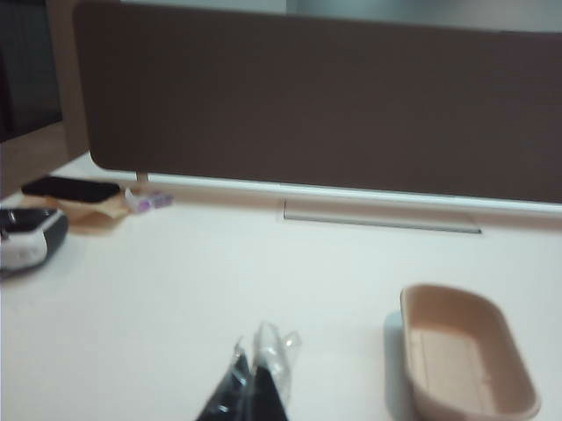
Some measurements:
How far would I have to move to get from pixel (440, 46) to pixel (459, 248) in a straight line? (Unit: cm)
About 37.0 centimeters.
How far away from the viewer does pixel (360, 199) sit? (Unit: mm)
About 886 millimeters.
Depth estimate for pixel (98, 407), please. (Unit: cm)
About 36.5 centimeters.
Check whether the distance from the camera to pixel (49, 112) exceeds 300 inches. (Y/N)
N.
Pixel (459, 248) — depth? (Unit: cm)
About 69.8 centimeters.
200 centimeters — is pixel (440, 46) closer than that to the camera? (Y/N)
Y.
